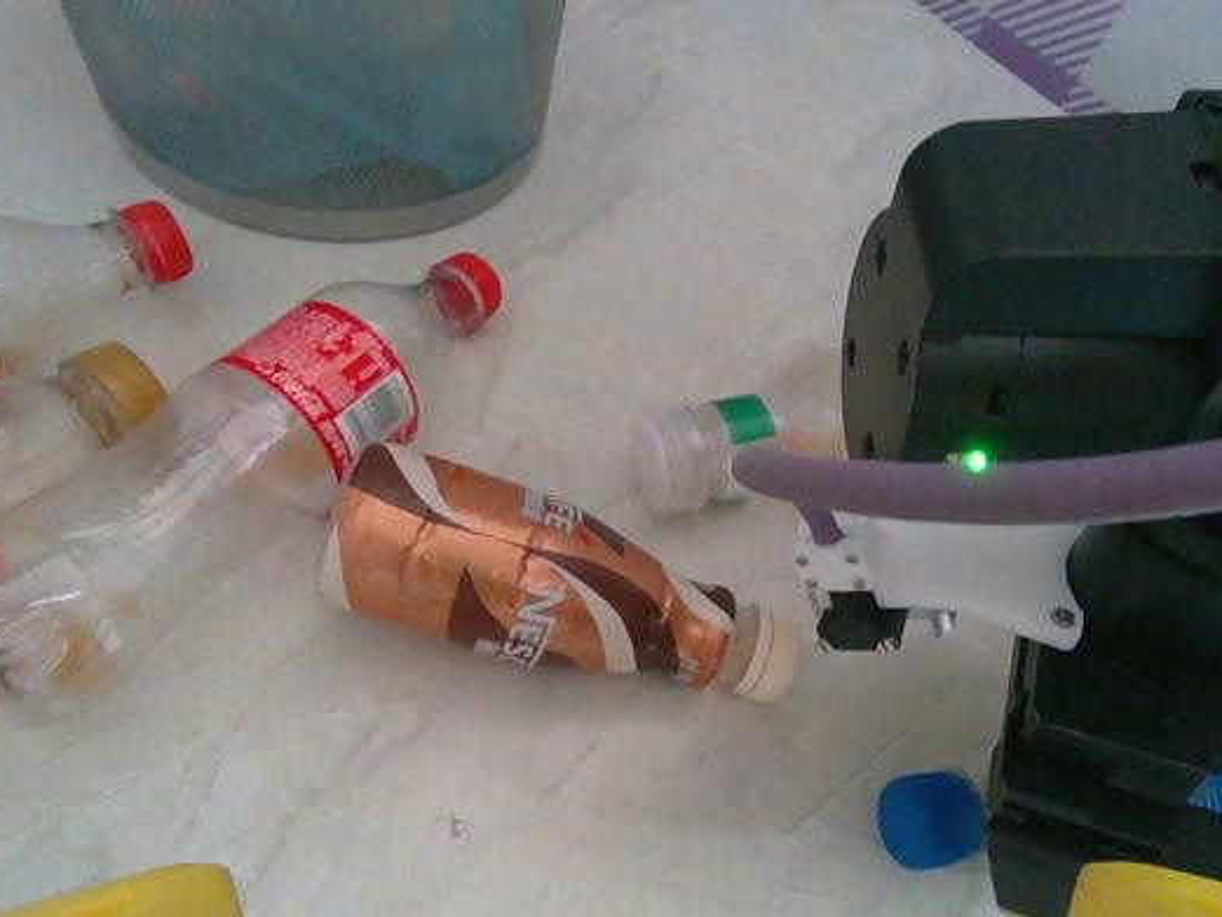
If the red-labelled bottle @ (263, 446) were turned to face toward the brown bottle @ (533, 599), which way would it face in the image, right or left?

Right.

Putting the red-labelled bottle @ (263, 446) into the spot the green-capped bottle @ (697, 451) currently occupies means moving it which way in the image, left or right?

Right.

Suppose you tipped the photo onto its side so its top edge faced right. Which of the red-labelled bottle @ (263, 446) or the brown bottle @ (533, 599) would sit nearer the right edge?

The red-labelled bottle.

